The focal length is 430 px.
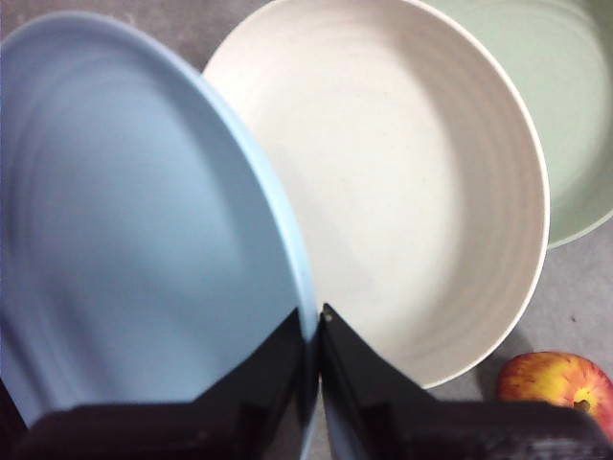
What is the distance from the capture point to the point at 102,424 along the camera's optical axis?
54 mm

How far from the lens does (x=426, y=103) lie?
0.206m

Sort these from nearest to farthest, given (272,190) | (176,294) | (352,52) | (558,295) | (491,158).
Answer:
1. (272,190)
2. (176,294)
3. (491,158)
4. (352,52)
5. (558,295)

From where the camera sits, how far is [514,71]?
1.022 feet

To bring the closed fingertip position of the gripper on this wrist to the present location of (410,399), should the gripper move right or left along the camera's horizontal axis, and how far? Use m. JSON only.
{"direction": "right", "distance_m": 0.018}

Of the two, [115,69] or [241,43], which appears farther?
[241,43]

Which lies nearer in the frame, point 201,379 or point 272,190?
point 272,190

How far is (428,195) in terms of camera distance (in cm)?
21.7

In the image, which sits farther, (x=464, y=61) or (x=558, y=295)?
(x=558, y=295)

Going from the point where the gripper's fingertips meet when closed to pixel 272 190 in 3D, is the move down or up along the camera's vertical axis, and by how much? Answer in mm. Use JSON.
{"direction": "up", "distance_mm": 38}

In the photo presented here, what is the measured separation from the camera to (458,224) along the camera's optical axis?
0.209 m

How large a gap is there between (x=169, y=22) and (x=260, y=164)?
0.295 m

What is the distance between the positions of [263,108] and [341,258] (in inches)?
3.84

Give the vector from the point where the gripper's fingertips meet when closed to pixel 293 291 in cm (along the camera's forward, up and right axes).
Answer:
(0.1, 0.8, -0.6)

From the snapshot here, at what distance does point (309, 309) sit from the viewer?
11.5 cm

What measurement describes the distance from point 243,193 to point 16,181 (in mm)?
123

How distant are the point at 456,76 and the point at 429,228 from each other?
73mm

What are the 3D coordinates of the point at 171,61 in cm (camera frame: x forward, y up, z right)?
(13.1, 5.0, -4.2)

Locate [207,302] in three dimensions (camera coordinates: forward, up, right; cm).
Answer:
(15.8, -2.6, -3.9)

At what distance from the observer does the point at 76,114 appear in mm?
162

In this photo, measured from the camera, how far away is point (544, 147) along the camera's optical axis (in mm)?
312

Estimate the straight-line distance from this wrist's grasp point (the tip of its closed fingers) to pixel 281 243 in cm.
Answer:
2.5

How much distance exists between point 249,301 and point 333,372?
56mm

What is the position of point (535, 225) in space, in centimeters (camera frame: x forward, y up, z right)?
(17.6, 0.2, 9.0)

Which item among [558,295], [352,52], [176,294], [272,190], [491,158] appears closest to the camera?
[272,190]

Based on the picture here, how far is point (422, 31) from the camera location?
18.7 centimetres

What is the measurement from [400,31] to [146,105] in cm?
11.7
